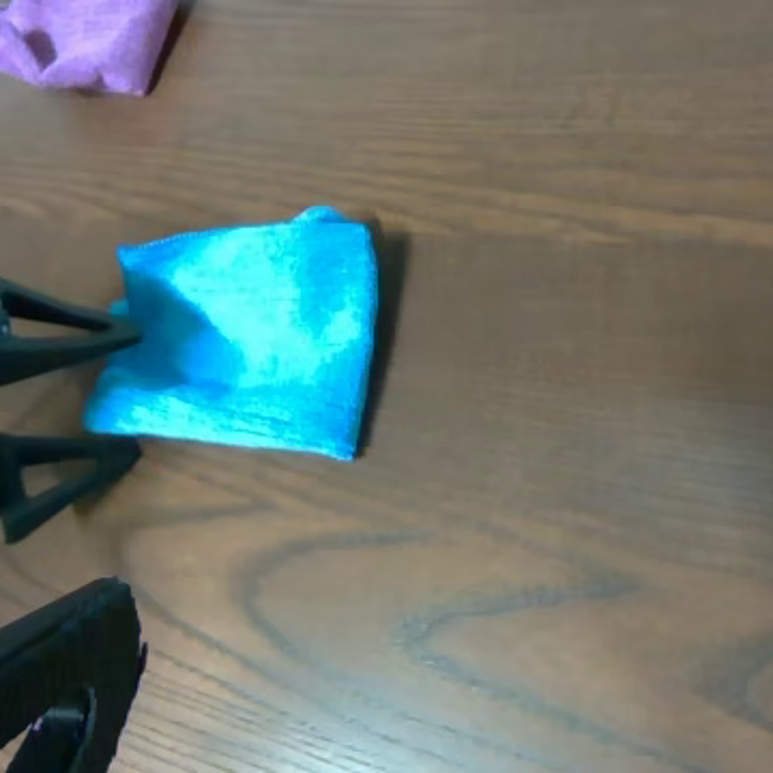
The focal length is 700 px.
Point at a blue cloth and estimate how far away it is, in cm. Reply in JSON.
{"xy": [250, 297], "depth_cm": 39.0}
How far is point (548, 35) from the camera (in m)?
0.47
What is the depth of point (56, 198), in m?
0.54
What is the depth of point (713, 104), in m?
0.41
